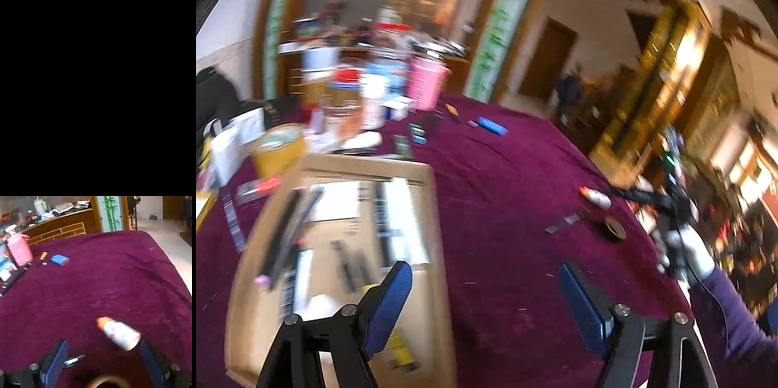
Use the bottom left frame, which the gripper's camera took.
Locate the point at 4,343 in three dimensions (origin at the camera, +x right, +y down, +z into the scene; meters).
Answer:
(-0.209, 0.108, 0.219)

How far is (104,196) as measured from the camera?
981mm

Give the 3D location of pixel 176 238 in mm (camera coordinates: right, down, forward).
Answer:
(1768, -1259, 2301)

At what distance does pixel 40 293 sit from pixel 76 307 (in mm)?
127

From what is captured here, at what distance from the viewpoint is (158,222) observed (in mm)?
3390

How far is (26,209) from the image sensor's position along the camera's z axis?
42.20 inches

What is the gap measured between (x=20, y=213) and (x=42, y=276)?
133.4 cm

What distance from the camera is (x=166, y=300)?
0.727 feet

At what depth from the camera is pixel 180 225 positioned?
3.085 meters

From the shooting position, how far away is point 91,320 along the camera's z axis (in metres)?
0.226

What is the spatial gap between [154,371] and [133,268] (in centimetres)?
28.0

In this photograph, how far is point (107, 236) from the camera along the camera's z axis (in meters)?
0.524

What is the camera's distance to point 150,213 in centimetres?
350.5

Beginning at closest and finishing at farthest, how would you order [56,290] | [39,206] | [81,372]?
[81,372], [56,290], [39,206]

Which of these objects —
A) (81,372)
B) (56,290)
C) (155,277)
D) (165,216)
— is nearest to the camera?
(81,372)

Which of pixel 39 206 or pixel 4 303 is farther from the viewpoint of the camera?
pixel 39 206

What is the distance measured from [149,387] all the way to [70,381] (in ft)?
0.367

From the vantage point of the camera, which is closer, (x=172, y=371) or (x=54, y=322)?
(x=172, y=371)

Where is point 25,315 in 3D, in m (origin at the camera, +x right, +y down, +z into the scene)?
(-0.169, 0.052, 0.270)

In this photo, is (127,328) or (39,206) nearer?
(127,328)

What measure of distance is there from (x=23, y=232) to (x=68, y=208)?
1.614 feet

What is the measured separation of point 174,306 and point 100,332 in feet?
0.469

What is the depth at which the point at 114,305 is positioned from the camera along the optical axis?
24.3cm
